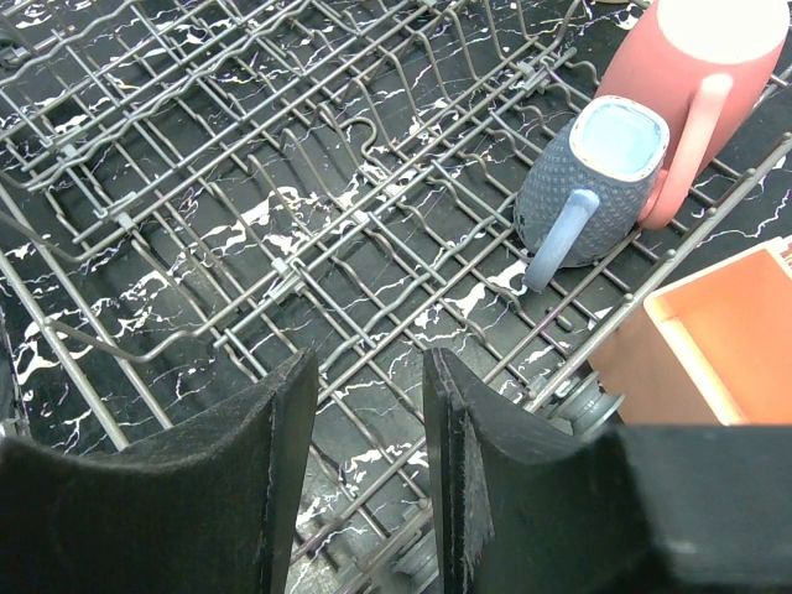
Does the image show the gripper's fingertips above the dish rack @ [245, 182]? no
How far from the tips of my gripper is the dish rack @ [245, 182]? 0.246 m
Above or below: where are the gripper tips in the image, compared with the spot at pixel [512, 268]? below
